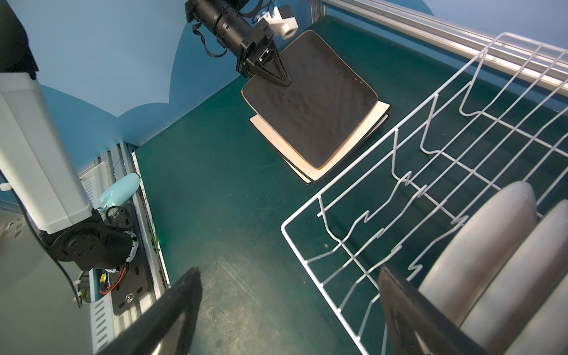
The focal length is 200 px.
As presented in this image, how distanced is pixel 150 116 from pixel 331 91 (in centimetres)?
52.9

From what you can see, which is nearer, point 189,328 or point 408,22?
point 189,328

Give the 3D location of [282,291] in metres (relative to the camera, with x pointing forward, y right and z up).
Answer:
(0.317, -0.005, -0.194)

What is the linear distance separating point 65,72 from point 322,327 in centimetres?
68.5

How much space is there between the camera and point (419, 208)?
1.051 ft

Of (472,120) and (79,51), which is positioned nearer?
(472,120)

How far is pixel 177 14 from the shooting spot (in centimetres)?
48.3

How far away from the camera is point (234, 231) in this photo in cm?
38.1

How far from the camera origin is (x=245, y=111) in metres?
0.526

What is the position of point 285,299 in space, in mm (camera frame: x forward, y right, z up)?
(311, 1, -202)

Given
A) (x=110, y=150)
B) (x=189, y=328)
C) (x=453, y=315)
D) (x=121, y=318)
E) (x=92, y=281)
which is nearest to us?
(x=189, y=328)

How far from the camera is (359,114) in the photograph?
15.25 inches

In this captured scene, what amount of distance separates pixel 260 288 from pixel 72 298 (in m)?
0.382

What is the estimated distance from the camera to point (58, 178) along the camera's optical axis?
0.265 m

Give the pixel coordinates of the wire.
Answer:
(350, 189)

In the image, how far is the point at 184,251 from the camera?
0.386 meters

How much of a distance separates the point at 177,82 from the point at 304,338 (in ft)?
2.080

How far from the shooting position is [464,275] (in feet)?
0.455
